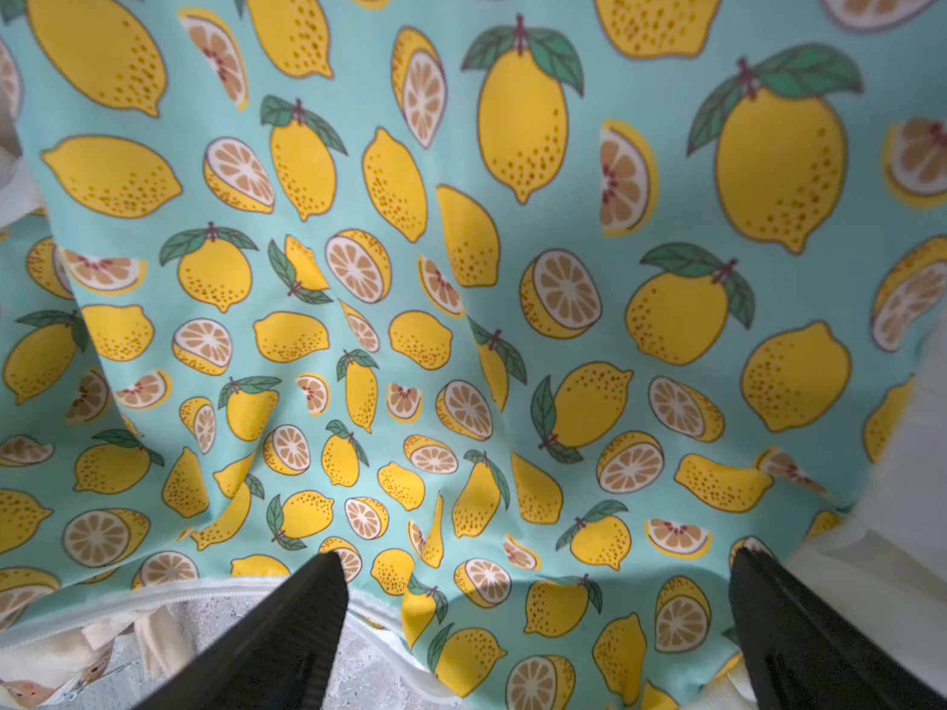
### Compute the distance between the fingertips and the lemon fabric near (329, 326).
roughly 98 millimeters

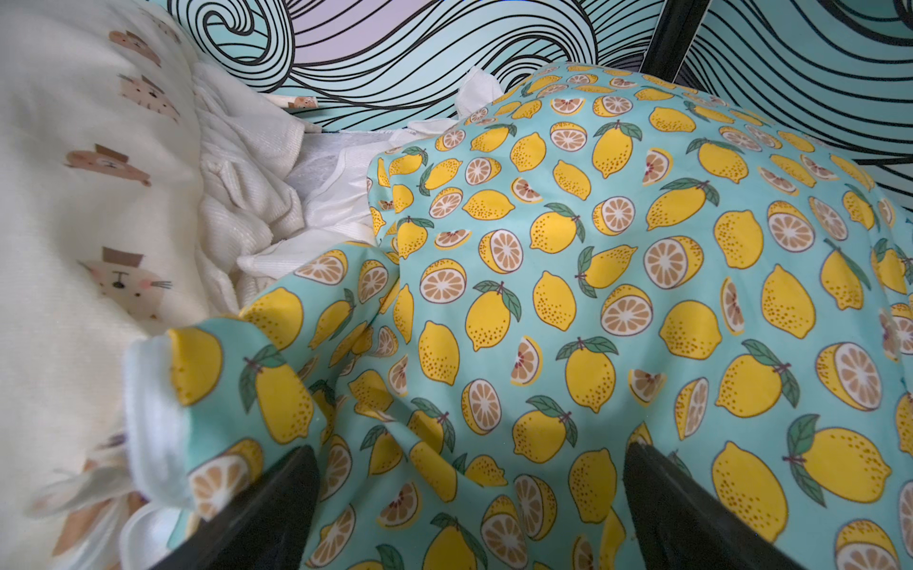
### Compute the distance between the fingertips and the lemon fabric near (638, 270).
roughly 110 millimeters

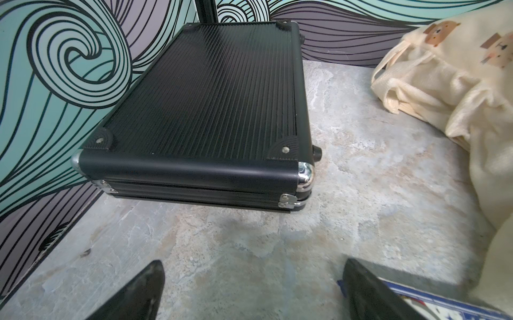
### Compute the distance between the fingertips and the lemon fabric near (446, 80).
roughly 271 millimeters

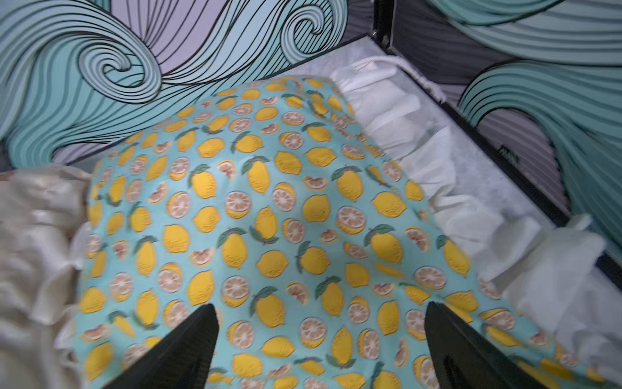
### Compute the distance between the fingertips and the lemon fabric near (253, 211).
roughly 95 millimeters

